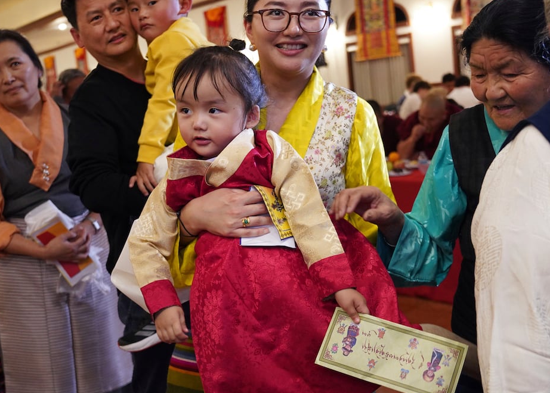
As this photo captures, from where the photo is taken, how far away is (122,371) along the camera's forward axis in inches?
107

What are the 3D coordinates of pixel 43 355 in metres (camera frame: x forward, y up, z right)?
(2.58, -0.59, -0.85)

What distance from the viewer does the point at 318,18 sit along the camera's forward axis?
60.0 inches

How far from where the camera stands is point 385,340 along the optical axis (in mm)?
1242

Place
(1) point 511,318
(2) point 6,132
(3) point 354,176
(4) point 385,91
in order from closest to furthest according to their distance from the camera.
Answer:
(1) point 511,318 → (3) point 354,176 → (2) point 6,132 → (4) point 385,91

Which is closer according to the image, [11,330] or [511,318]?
[511,318]

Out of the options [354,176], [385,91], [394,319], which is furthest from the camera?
[385,91]

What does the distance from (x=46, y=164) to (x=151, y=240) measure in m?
1.18

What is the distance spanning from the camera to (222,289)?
4.49 feet

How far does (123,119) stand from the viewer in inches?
81.5

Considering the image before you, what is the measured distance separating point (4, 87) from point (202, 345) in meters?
1.56

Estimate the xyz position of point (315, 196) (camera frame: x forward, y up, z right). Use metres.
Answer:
(1.39, 0.00, 0.08)

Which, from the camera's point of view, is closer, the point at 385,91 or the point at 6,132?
the point at 6,132

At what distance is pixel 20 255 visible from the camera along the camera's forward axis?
102 inches

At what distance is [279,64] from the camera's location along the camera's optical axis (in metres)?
1.52

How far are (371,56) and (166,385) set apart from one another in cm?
1066

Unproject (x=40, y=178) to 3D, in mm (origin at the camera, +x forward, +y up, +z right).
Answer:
(2540, 60, -835)

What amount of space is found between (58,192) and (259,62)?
4.25ft

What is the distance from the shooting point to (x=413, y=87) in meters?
8.94

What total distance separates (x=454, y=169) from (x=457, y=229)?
134mm

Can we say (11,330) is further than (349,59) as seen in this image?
No

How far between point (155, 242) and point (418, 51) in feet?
34.2

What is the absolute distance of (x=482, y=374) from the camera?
101 centimetres
